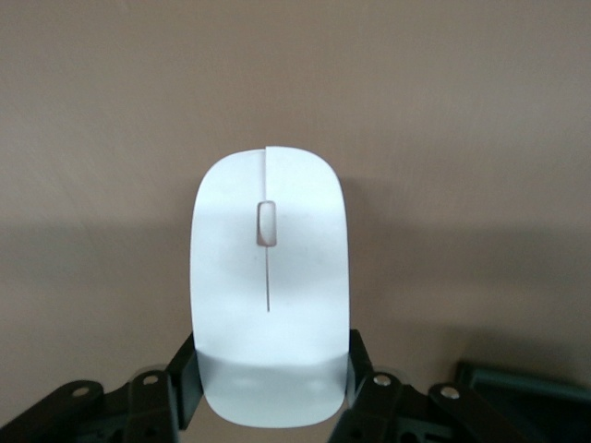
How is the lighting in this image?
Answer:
It's uneven, with a bright upper area on the mouse and soft shadows across the lower part of the scene.
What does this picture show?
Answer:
A white computer mouse sits on a plain brownish surface between the black fingers of a gripper, with part of a dark object at the lower right.
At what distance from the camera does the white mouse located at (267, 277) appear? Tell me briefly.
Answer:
Approximately 12.4 centimeters.
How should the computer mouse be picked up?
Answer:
Gently, by its two long sides.
